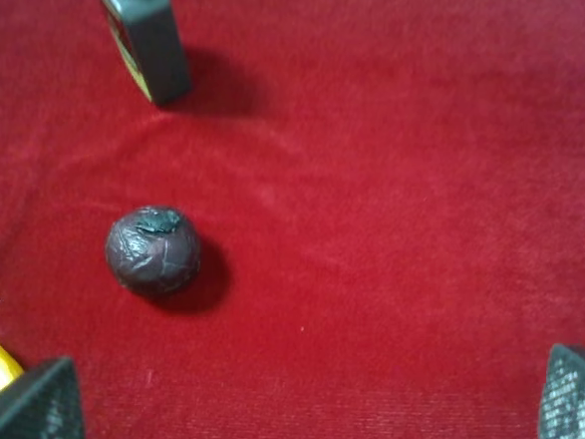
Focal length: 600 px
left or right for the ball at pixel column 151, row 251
left

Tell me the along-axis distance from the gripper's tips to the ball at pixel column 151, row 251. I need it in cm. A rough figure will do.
23 centimetres

